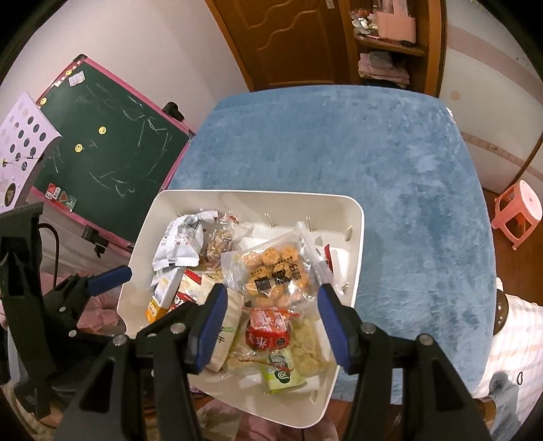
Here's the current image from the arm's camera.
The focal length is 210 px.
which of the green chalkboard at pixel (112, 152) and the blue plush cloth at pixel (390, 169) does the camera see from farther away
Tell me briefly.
The green chalkboard, by depth.
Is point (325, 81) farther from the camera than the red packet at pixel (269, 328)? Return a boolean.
true
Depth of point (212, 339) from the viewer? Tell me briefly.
87 mm.
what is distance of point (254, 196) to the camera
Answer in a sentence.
That's 255 mm.
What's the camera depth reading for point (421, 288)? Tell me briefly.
Somewhere near 218 mm.
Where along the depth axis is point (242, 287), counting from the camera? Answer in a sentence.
The camera is 234 mm from point (242, 287).
